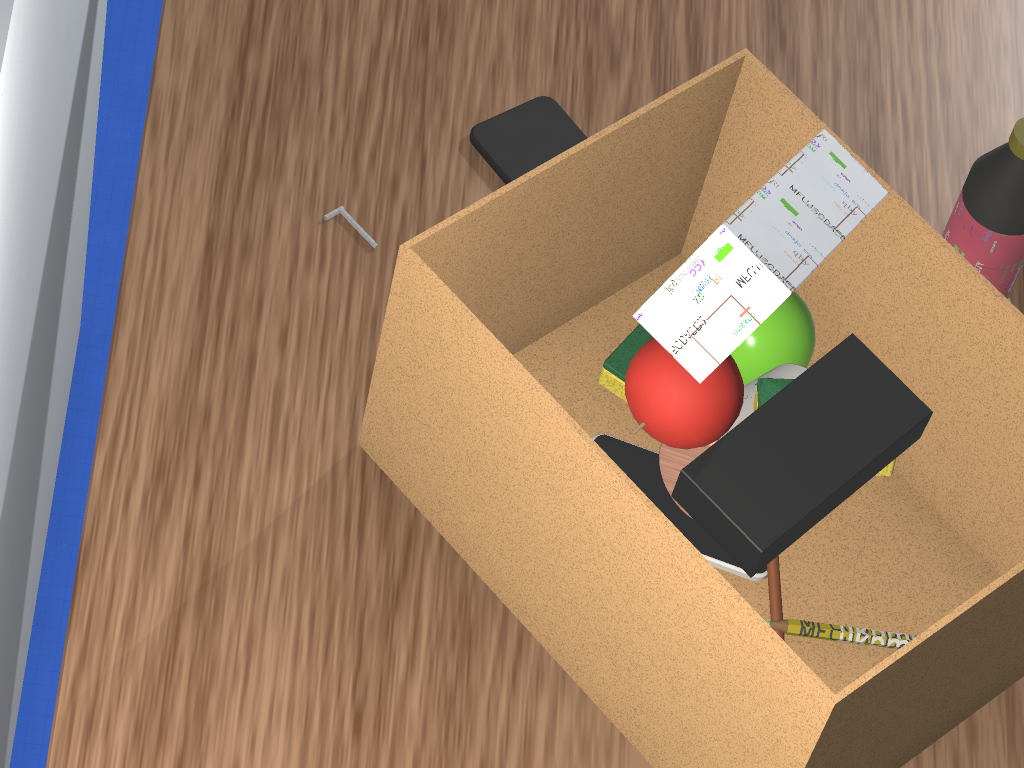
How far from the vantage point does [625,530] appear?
1.965 m

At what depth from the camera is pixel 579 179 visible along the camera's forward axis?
83.31 inches

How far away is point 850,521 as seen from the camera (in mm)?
2215

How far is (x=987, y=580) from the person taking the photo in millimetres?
2205

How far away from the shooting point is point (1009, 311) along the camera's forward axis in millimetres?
2064

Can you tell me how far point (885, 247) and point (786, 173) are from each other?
5.52 inches

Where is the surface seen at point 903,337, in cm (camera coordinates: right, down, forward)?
(26.2, -3.1, 216.6)

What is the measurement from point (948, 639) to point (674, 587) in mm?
167

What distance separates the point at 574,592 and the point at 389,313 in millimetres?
213

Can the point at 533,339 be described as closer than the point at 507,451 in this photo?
No

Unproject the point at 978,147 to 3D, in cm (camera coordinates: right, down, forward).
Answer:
(35.1, -17.8, 243.7)

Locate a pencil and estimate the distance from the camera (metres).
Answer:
(841, 633), 2.141 metres

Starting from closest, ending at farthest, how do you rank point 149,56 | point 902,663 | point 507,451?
point 902,663 < point 507,451 < point 149,56

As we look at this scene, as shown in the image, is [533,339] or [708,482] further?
[533,339]

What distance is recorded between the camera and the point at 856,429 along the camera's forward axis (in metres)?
2.006

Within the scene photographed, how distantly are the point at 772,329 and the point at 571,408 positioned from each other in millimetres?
157

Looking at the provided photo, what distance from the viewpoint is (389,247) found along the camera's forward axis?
229.4 centimetres

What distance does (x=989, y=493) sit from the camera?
2.174 meters
